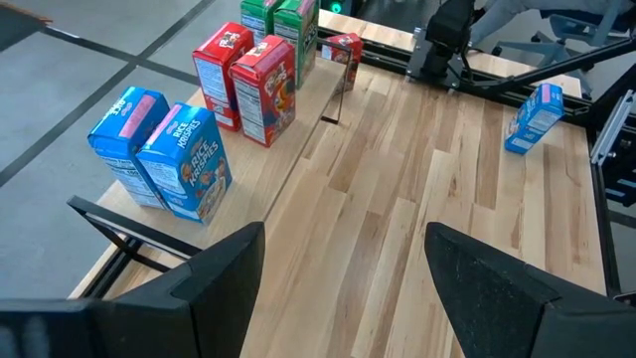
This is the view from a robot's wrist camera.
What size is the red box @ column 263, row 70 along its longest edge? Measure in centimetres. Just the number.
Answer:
12.9
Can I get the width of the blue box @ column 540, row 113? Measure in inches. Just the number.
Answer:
2.9
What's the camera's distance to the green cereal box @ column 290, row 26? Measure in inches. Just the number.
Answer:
17.0
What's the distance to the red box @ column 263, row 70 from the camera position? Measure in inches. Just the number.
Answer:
14.0
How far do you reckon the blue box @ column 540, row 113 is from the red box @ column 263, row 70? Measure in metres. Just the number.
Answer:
0.520
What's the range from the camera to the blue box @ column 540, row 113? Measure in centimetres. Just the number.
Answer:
58.5
